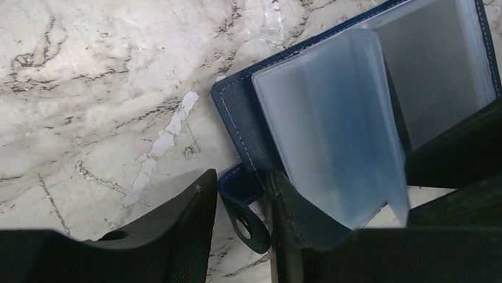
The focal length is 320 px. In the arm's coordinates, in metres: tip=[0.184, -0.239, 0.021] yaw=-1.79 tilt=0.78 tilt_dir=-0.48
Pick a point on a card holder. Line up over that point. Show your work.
Card holder: at (428, 24)
Spot straight below the gripper: (238, 171)
Offset right in the picture ≈ 0.102 m
Offset up in the picture ≈ 0.075 m
Picture right, in the arm's axes = (cos(yaw), sin(yaw)) = (cos(-1.79), sin(-1.79)) = (-0.217, -0.976)
Picture up, in the arm's axes = (-sin(yaw), cos(yaw)) = (0.976, -0.217)
Move = offset right × picture right + offset up × picture up = 0.102 × (-0.217, -0.976) + 0.075 × (0.976, -0.217) = (0.051, -0.116) m
Goal = tip + move = (0.184, -0.239) + (0.051, -0.116) = (0.235, -0.355) m
Length of the move = √(0.051² + (-0.116)²) = 0.127 m
Lined up before moving (within 0.02 m)? 0.127 ≥ 0.02, so no
